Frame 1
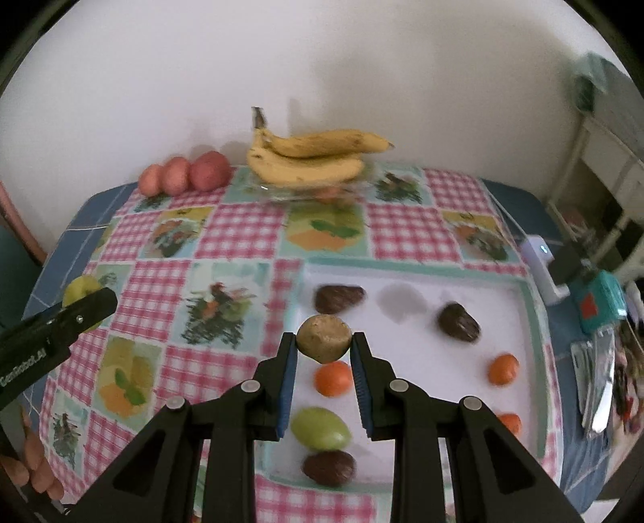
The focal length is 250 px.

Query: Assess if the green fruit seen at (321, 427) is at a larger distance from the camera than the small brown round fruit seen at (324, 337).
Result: yes
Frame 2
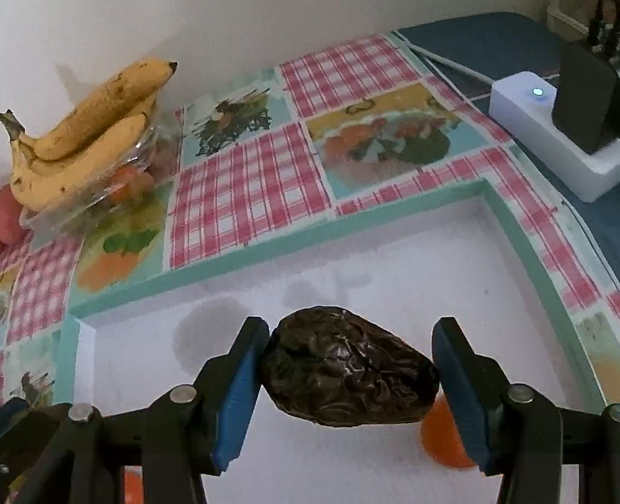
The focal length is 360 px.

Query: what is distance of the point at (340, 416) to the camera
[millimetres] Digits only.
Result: 97
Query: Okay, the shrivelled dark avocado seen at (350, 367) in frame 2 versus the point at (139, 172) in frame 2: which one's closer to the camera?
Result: shrivelled dark avocado seen at (350, 367) in frame 2
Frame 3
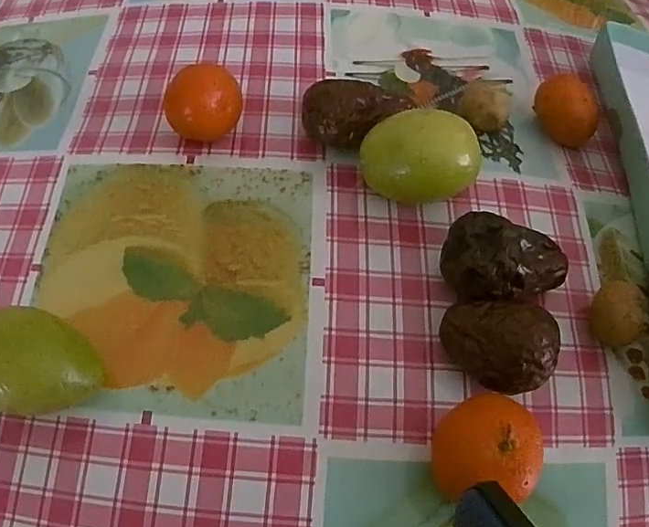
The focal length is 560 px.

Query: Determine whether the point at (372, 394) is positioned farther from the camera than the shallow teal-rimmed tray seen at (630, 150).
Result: no
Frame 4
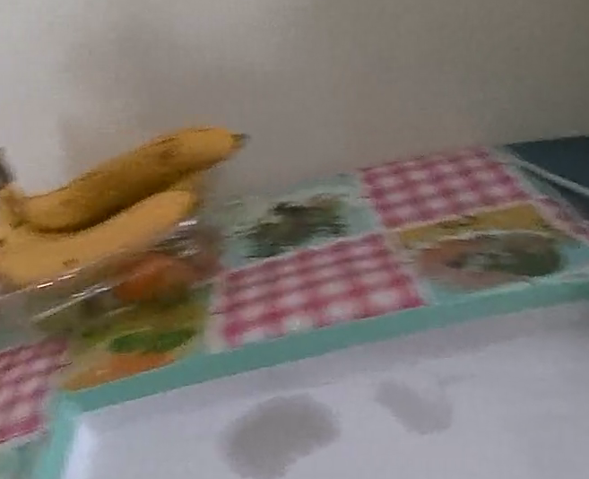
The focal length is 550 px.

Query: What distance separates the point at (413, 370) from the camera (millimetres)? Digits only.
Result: 260
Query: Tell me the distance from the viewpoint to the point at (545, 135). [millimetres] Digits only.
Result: 514
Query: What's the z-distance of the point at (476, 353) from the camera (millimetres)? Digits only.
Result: 259
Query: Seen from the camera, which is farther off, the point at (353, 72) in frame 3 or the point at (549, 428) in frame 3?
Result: point at (353, 72) in frame 3
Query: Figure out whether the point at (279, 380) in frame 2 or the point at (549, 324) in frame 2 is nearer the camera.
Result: point at (279, 380) in frame 2
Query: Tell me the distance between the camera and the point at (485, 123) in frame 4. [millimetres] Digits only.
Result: 508
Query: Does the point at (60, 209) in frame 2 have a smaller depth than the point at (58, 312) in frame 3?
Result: no
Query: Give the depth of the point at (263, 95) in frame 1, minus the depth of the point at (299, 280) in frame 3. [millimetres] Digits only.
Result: 127
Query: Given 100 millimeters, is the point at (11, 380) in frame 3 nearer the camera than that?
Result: no
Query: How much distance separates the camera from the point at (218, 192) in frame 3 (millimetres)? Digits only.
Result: 240
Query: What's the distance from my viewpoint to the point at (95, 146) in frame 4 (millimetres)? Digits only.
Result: 496
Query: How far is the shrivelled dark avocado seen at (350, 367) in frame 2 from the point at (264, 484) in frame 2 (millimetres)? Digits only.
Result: 107
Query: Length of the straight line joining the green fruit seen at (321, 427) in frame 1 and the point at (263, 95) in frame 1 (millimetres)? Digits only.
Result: 491
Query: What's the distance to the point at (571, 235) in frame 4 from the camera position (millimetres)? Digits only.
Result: 344
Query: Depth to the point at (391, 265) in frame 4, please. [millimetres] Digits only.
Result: 353
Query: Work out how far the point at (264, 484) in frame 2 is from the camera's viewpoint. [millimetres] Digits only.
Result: 153
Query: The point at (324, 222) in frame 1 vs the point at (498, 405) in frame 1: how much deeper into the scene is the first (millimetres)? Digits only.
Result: 153
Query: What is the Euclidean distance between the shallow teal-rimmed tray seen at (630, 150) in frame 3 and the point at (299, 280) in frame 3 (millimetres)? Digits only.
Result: 183
